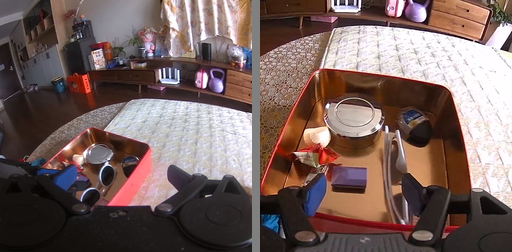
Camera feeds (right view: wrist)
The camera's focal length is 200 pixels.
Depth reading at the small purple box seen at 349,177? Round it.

Roughly 20 centimetres.

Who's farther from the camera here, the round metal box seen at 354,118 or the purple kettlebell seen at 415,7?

The purple kettlebell.

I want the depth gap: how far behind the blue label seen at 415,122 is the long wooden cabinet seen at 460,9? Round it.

Roughly 109 centimetres.

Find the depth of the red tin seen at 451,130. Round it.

Roughly 23 centimetres.

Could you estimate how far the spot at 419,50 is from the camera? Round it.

Roughly 45 centimetres.

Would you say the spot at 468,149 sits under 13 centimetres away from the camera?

No.

